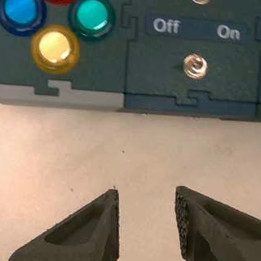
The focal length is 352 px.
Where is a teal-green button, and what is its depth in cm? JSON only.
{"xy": [91, 15], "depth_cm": 23.4}
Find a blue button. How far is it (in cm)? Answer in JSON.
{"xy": [23, 9], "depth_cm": 23.0}
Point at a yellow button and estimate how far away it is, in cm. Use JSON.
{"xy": [55, 48], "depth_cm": 23.4}
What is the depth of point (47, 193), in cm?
33.1
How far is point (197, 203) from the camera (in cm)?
11.6
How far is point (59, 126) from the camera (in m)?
0.329
